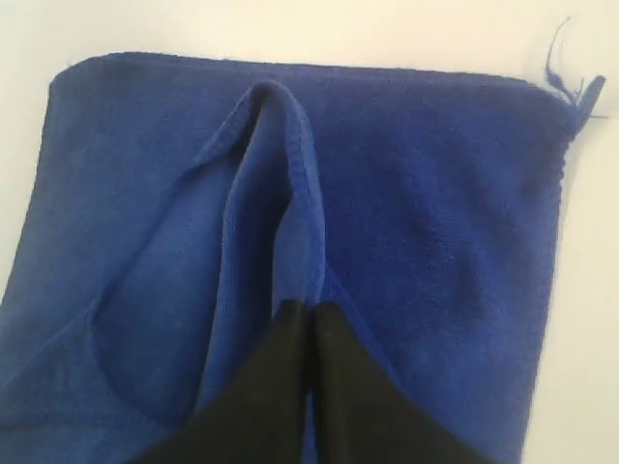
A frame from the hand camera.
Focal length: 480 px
the point at [594, 238] distance to camera (cm):
18.1
nearest pick (the point at [26, 16], the towel at [434, 212]):
towel at [434, 212]
Euclidean the point at [26, 16]–the towel at [434, 212] (cm):
32.1
the point at [17, 200] distance from viewpoint (cm):
30.4
the point at [435, 264] distance from viewpoint (cm):
19.7
